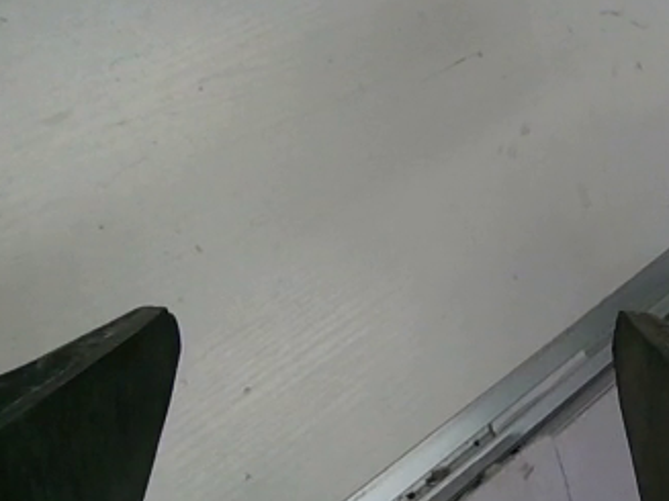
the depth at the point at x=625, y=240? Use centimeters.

Roughly 45.5 centimeters from the viewpoint.

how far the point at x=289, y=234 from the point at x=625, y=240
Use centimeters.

Estimated: 20.5 centimeters.

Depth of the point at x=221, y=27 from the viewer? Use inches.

14.7 inches.

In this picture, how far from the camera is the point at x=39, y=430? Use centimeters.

Its depth is about 10.4 centimeters.

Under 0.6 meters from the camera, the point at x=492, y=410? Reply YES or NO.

YES.

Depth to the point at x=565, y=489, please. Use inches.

It's 16.6 inches away.

